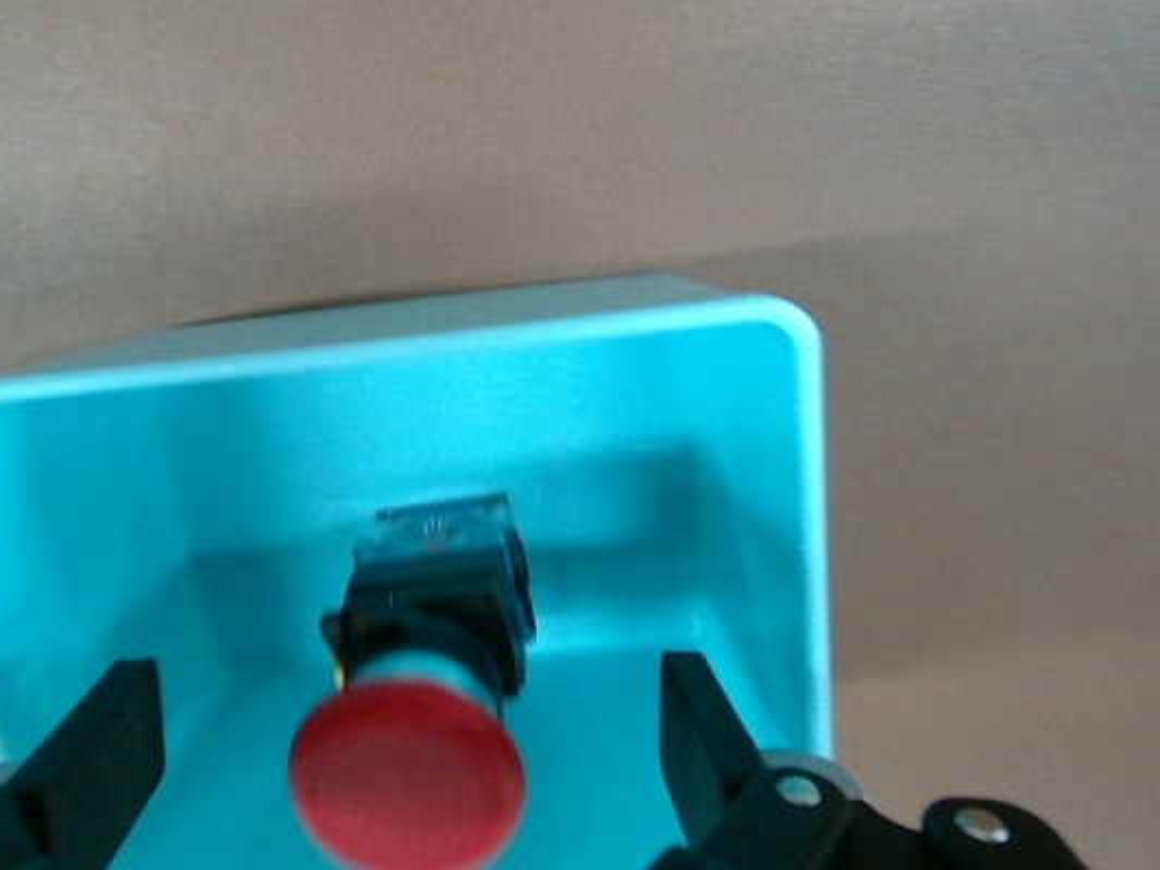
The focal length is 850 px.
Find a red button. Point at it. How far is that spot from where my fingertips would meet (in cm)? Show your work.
Where the fingertips would meet: at (416, 675), depth ≈ 16.4 cm
Red button: at (406, 777), depth ≈ 12.9 cm
Forward = object depth - fingertip depth = 12.9 - 16.4 = -3.5 cm
Right of the fingertips ≈ 0.1 cm
Down from the fingertips ≈ 0.2 cm
Total distance = sqrt(forward^2 + right^2 + down^2) = sqrt((-3.5)^2 + 0.1^2 + 0.2^2) = 3.5 cm
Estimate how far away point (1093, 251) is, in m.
0.18
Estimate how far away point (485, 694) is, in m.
0.14
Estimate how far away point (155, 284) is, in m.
0.20
